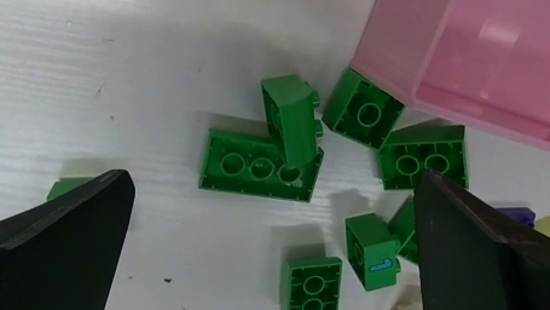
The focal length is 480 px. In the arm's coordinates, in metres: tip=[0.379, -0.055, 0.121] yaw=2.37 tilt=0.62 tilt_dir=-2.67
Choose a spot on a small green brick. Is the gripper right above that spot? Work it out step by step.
Small green brick: pixel (374, 247)
Spot straight below the gripper: (219, 104)
Offset right in the picture: about 0.082 m
Offset up in the picture: about -0.080 m
Picture right, in the arm's axes = (cos(yaw), sin(yaw)) = (cos(2.37), sin(2.37)) = (-0.717, 0.697)
Picture up, in the arm's axes = (-sin(yaw), cos(yaw)) = (-0.697, -0.717)
Move = offset right * picture right + offset up * picture up = 0.082 * (-0.717, 0.697) + (-0.080) * (-0.697, -0.717) = (-0.003, 0.115) m
Target = tip + move = (0.379, -0.055) + (-0.003, 0.115) = (0.376, 0.060) m
Distance to move = sqrt((-0.003)^2 + 0.115^2) = 0.115 m
Lined up (within 0.02 m)? 0.115 >= 0.02, so no
